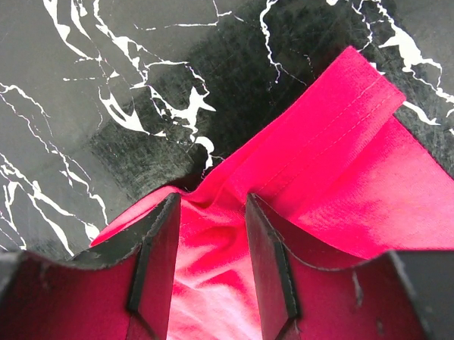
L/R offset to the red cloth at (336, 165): 55 millimeters right.
